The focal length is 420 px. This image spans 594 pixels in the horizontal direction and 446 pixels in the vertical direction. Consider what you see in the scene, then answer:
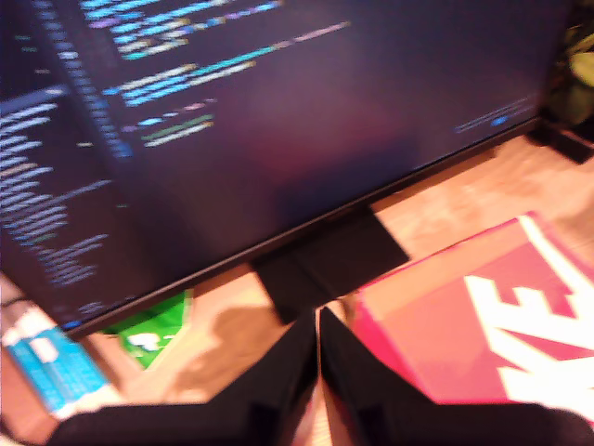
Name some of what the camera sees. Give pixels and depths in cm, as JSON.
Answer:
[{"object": "green packet", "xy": [153, 330], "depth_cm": 48.1}, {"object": "box lid", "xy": [464, 317], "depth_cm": 36.9}]

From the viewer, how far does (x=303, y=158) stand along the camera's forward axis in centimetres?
35.5

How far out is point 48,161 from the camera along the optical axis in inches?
10.12

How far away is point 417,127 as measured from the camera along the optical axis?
402 millimetres

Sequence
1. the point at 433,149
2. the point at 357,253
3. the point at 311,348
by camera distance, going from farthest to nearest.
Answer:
the point at 357,253 → the point at 433,149 → the point at 311,348

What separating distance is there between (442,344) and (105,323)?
0.292 meters

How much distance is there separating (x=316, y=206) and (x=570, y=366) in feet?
0.831

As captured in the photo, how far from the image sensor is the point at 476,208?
0.581 metres

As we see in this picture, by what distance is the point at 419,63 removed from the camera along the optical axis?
34.8cm

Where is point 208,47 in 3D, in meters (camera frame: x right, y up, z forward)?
(-0.061, 0.112, 0.258)

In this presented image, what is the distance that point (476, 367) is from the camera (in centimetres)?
34.4

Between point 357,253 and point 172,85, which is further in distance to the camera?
point 357,253

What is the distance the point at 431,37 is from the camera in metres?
0.336

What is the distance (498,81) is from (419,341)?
264 millimetres

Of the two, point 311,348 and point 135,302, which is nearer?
point 311,348

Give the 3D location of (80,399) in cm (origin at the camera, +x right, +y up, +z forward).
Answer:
(-21.5, -15.9, 39.9)

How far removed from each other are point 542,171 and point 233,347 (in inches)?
19.66

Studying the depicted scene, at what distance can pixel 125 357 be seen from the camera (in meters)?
0.473
